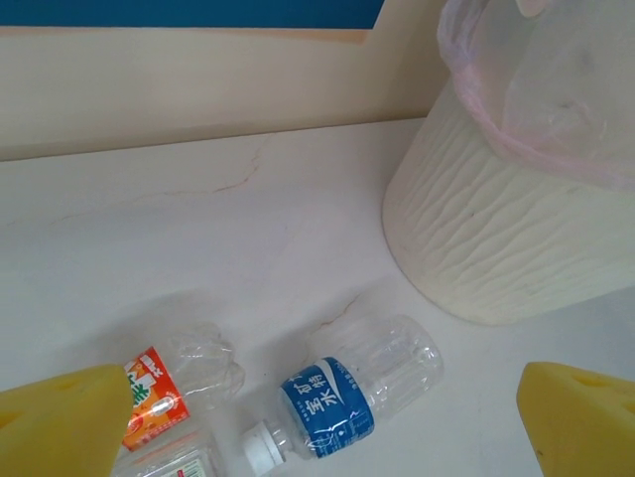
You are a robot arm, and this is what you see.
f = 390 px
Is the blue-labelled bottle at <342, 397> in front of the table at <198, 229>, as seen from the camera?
Yes
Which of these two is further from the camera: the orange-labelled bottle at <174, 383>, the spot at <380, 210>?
The spot at <380, 210>
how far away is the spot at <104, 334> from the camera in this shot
Roughly 30.9 centimeters
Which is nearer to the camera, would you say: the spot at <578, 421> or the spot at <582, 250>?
The spot at <578, 421>
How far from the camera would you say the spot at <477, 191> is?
Roughly 28.7 centimeters
